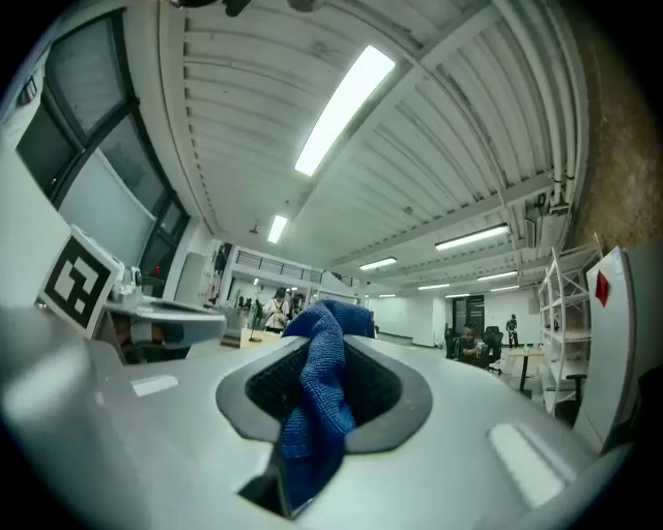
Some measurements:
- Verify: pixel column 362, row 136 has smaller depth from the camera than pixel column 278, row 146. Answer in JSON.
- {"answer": true}
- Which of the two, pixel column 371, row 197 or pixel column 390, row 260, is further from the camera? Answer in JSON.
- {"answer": "pixel column 390, row 260"}
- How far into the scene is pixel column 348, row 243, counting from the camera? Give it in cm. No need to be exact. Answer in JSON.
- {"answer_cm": 365}
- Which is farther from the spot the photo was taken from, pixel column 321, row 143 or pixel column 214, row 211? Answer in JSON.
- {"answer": "pixel column 214, row 211"}
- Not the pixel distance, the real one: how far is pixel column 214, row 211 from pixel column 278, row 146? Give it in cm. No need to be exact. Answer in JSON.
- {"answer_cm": 247}
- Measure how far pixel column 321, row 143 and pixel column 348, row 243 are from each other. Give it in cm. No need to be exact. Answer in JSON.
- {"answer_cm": 270}
